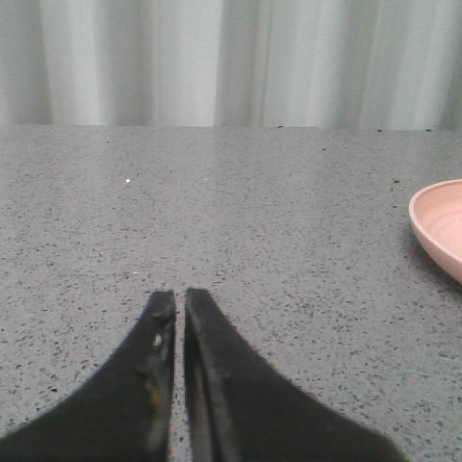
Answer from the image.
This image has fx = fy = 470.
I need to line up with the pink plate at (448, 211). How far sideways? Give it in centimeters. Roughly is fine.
right 21

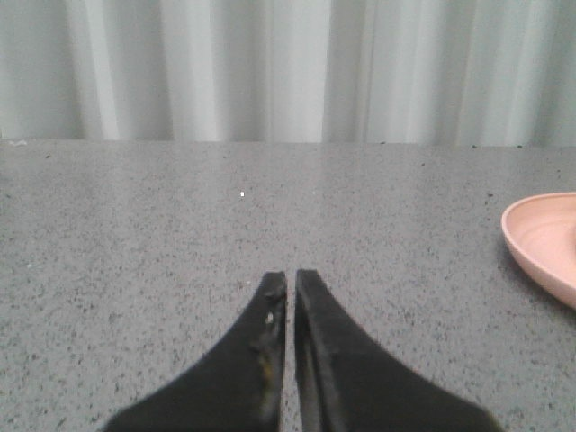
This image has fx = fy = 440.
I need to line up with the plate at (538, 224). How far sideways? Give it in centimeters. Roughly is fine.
right 21

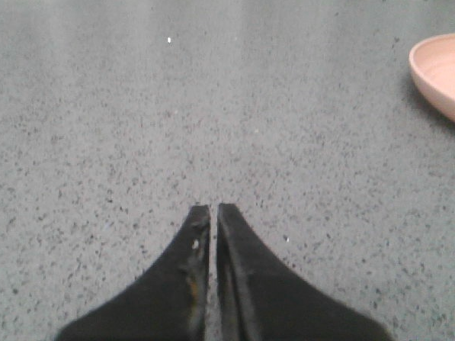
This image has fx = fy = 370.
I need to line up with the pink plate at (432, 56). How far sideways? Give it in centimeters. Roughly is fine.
right 20

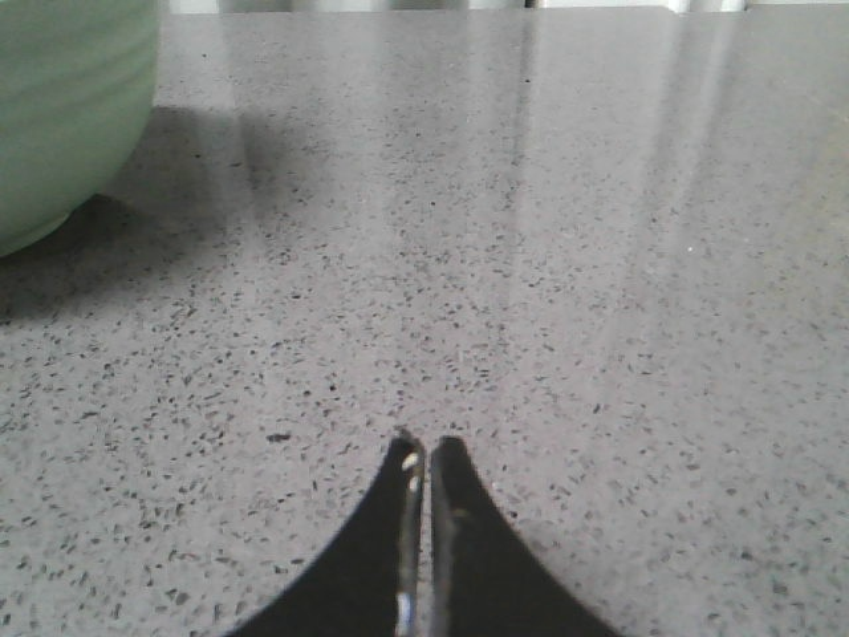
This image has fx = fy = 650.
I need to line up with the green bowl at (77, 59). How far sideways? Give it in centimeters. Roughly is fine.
left 11

